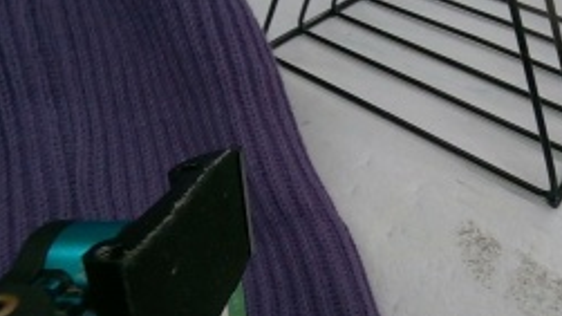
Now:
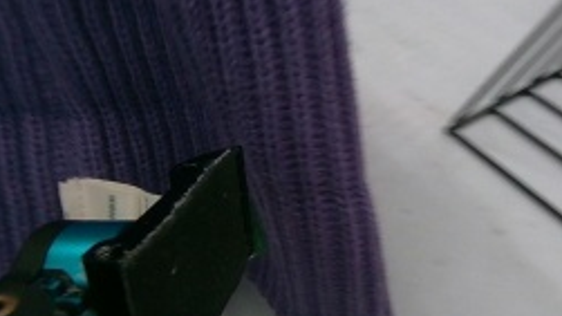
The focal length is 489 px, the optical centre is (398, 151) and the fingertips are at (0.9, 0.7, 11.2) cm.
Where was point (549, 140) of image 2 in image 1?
[369, 53]
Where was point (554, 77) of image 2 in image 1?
out of view
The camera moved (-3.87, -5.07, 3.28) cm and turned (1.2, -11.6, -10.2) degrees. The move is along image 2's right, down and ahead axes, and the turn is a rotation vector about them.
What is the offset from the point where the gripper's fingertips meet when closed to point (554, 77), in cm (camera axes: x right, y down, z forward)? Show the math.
Match in image 1: out of view, so can't triangulate
Estimated depth: about 31.4 cm
Right of the camera = (x - centre x) * depth / focal length = (554 - 398) * 31.4 / 489 = 10.0 cm
Down from the camera = (y - centre y) * depth / focal length = (77 - 151) * 31.4 / 489 = -4.8 cm
From the fingertips = (right, down, depth) - fingertips = (10.0, -4.8, 31.4) - (0.9, 0.7, 11.2) = (9.1, -5.5, 20.2) cm
Between the fingers? no
